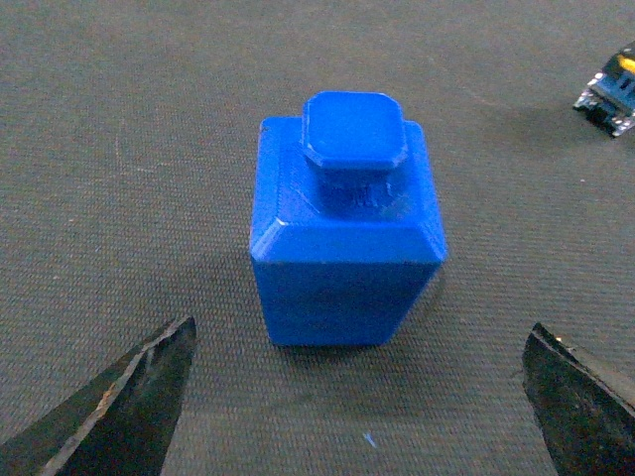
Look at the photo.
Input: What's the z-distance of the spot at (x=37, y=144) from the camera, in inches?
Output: Estimated at 7.7 inches.
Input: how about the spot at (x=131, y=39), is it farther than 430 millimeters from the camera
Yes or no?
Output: no
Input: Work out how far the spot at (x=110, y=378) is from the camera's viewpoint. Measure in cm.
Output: 7.5 centimeters.
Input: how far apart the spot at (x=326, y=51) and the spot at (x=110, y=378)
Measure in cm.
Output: Best guess: 24.0 centimeters.
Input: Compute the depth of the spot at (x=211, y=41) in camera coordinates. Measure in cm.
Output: Approximately 25.4 centimeters.
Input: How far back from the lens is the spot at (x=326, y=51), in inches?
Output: Its depth is about 10.1 inches.
